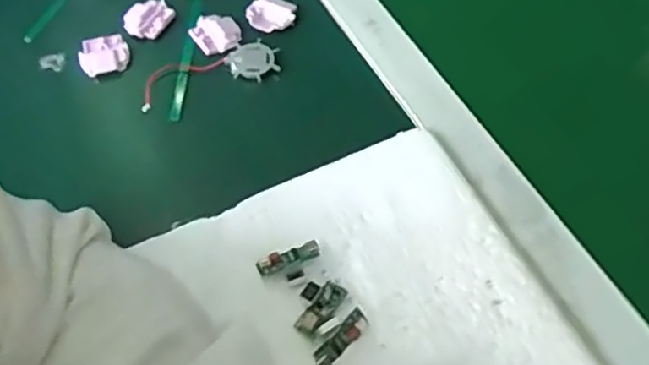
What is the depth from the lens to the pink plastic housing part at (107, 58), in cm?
52.7
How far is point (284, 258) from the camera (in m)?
0.402
